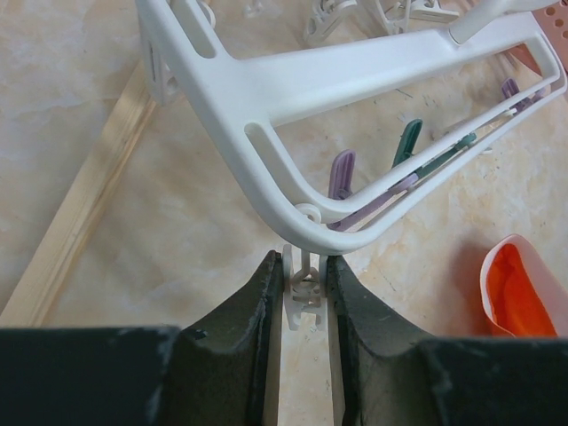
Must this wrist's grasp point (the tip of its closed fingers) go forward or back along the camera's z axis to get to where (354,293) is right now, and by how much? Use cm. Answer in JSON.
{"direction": "back", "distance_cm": 4.8}

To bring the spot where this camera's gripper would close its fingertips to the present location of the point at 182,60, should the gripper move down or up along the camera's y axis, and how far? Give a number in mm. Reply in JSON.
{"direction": "up", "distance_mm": 67}

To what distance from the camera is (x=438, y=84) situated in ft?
1.082

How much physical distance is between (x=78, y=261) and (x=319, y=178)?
159mm

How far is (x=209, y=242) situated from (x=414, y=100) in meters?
0.207

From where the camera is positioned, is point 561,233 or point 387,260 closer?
point 387,260

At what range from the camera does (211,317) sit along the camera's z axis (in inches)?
3.48

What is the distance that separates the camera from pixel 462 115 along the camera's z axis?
0.335 m

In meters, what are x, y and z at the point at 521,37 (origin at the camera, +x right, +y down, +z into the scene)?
(0.188, -0.139, 0.290)

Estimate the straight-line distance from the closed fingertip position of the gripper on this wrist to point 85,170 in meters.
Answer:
0.114

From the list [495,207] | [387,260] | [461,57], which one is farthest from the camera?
[495,207]

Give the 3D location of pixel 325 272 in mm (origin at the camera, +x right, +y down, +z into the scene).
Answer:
(15, 22, 137)

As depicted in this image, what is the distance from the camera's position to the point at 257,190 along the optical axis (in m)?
0.120

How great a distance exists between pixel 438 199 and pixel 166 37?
255 millimetres

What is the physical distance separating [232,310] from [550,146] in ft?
1.347

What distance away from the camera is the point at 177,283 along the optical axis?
9.17 inches

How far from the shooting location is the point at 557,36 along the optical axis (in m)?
0.375

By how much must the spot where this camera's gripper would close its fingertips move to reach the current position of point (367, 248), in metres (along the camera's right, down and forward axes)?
(0.054, 0.007, 0.133)

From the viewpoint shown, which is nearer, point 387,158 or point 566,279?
point 387,158

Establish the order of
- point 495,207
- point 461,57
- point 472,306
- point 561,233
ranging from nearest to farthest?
point 461,57, point 472,306, point 495,207, point 561,233

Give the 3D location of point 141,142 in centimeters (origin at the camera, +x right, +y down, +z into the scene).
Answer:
(-8.5, -4.2, 23.5)

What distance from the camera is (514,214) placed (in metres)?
0.341

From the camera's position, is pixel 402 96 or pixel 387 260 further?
pixel 402 96

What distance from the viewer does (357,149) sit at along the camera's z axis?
0.951ft

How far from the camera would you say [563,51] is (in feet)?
1.251

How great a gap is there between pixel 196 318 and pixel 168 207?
0.227ft

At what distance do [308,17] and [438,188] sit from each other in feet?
0.563
